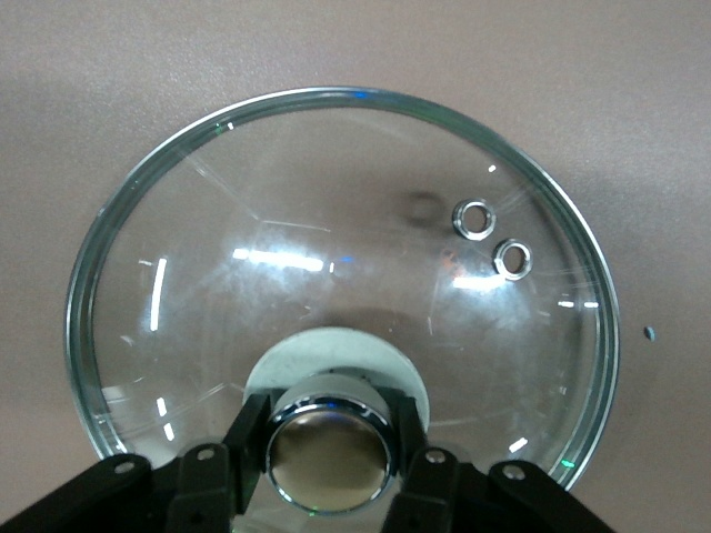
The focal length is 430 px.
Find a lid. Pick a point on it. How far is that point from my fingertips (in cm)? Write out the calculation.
Where the fingertips would meet: pixel (331, 434), depth ~ 16.4 cm
Lid: pixel (361, 210), depth ~ 17.8 cm
Ahead = object depth - fingertip depth = 17.8 - 16.4 = 1.4 cm
Right of the fingertips ~ 1.1 cm
Down from the fingertips ~ -8.7 cm
Straight-line distance = sqrt(ahead**2 + right**2 + down**2) = sqrt(1.4**2 + 1.1**2 + (-8.7)**2) = 8.9 cm
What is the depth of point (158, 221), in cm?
17.9
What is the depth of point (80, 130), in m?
0.169
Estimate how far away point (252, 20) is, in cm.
16.0
